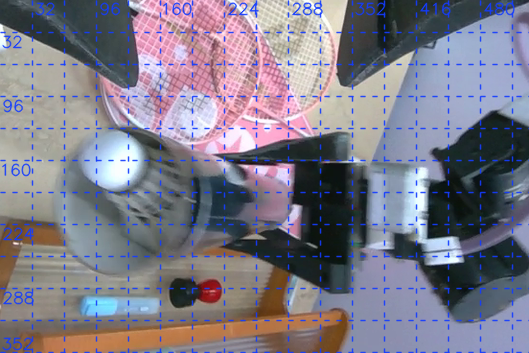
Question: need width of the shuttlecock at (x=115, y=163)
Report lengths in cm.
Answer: 2.8 cm

